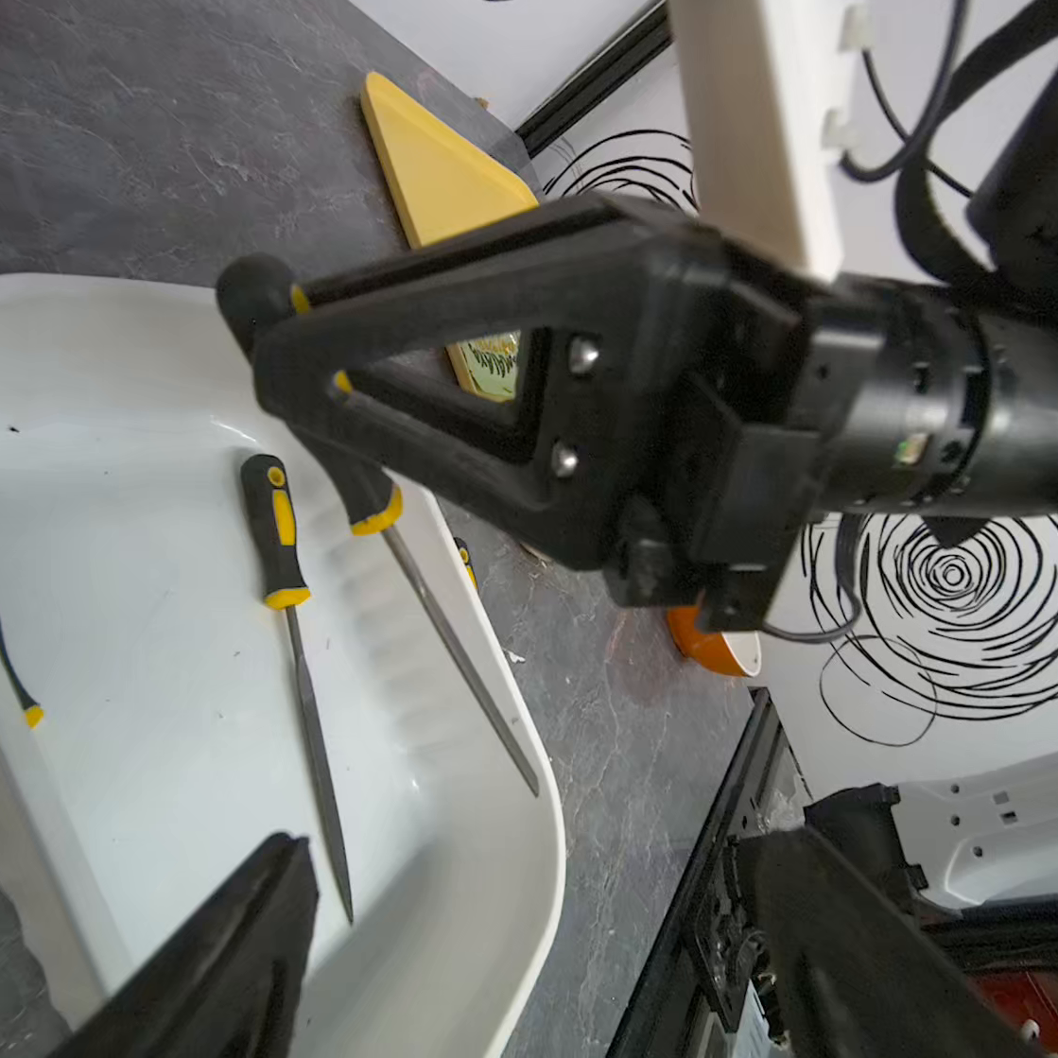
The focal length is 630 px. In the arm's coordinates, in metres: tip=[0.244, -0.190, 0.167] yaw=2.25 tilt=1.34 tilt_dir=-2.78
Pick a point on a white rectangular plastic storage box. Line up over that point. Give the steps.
White rectangular plastic storage box: pixel (66, 417)
Going straight down, the gripper lands at: (60, 954)
Offset right in the picture ~ -0.063 m
Offset up in the picture ~ 0.135 m
Picture right, in the arm's axes = (cos(yaw), sin(yaw)) = (cos(2.25), sin(2.25)) = (-0.628, 0.778)
Picture up, in the arm's axes = (-sin(yaw), cos(yaw)) = (-0.778, -0.628)
Move = offset right * picture right + offset up * picture up = -0.063 * (-0.628, 0.778) + 0.135 * (-0.778, -0.628) = (-0.065, -0.134) m
Goal = tip + move = (0.244, -0.190) + (-0.065, -0.134) = (0.179, -0.324) m
Distance to move = sqrt((-0.065)**2 + (-0.134)**2) = 0.149 m
Lined up before the move (within 0.02 m)? 0.149 >= 0.02, so no
